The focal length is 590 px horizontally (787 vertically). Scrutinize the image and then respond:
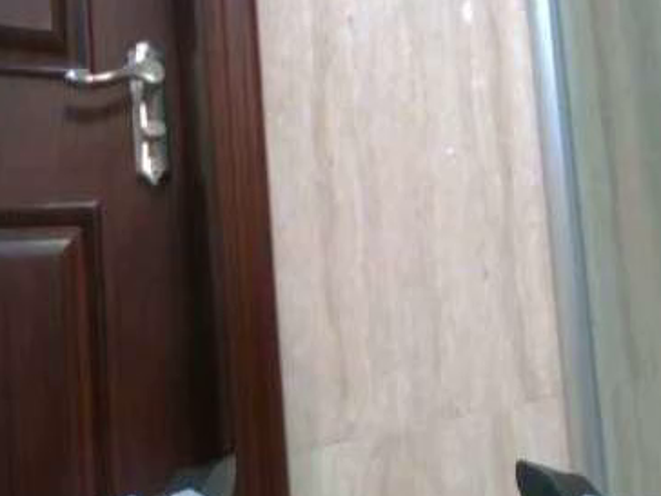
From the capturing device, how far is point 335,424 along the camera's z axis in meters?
0.77

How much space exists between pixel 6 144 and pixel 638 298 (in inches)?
36.73

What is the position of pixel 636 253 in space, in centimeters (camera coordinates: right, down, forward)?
(49.9, 0.7, 94.9)

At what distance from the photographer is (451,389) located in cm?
85.5

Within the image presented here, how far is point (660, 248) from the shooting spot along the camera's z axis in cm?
95.3

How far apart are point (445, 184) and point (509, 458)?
12.87 inches

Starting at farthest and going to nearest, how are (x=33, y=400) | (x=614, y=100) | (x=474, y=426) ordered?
(x=614, y=100), (x=474, y=426), (x=33, y=400)

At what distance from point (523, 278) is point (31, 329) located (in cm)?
70.8

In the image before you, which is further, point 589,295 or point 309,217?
point 589,295

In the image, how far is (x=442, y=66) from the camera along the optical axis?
92.0 centimetres

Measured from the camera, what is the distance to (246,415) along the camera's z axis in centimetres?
70.9

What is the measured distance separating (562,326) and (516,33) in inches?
14.76

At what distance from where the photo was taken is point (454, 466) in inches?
33.21

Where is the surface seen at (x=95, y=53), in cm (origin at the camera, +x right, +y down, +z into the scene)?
(-31.0, -19.2, 79.7)

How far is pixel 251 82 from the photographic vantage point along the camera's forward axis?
75.6cm

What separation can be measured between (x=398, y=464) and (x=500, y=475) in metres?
0.18

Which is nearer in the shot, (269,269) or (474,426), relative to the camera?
(269,269)

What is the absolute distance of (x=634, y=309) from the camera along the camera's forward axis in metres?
0.94

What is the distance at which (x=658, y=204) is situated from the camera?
0.96m

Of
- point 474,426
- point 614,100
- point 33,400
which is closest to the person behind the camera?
point 33,400

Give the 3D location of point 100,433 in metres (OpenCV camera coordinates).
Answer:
(-0.290, 0.176, 0.747)

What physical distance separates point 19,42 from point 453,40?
2.007 feet
